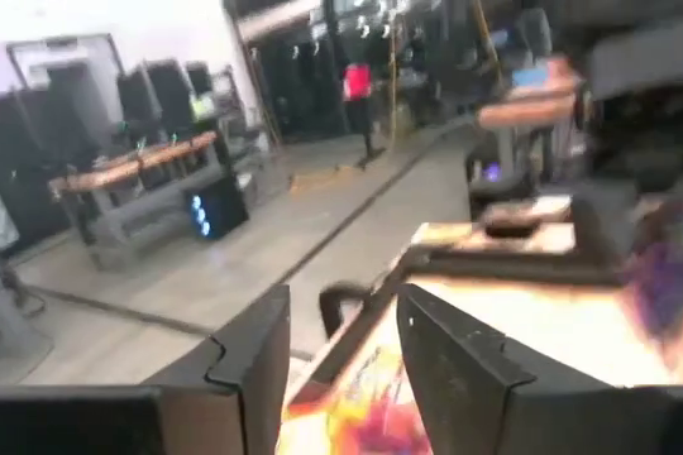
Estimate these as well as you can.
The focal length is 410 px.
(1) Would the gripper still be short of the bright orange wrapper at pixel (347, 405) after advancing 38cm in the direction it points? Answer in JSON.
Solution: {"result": false}
